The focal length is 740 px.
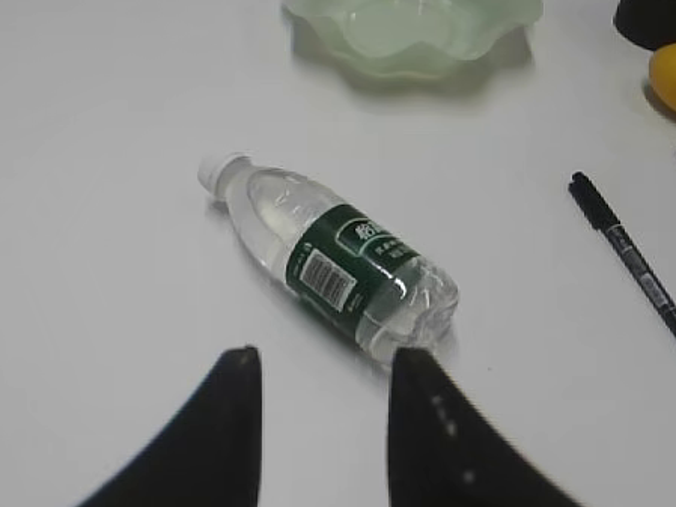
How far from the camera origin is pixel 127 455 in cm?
36.5

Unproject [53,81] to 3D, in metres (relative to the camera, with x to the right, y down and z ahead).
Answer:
(-0.214, -0.129, 0.544)

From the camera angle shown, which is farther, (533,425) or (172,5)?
(172,5)

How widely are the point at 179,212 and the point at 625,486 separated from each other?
290 millimetres

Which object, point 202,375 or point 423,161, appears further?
point 423,161

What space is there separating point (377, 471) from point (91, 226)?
0.749ft

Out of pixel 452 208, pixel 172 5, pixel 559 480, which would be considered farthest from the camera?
pixel 172 5

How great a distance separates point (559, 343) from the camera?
0.421 m

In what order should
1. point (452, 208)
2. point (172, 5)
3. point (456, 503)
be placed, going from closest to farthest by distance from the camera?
point (456, 503)
point (452, 208)
point (172, 5)

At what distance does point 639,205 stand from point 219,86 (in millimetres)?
307

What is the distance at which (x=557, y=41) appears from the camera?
2.011 feet

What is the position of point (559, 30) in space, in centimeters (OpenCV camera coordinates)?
(18.6, -18.8, 62.3)

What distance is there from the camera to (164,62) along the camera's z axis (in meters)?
0.567

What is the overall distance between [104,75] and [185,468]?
0.521 meters

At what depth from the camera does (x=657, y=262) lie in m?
0.463

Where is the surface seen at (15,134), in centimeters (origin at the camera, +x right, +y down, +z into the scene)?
(-22.4, -8.3, 50.4)

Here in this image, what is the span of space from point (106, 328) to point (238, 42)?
0.282 metres

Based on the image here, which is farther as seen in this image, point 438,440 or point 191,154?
point 191,154

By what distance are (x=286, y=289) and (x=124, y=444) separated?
0.123 m

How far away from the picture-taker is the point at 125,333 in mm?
408

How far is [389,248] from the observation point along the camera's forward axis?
387mm

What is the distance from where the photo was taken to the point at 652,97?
56.9cm

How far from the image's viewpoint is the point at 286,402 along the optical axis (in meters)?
0.388
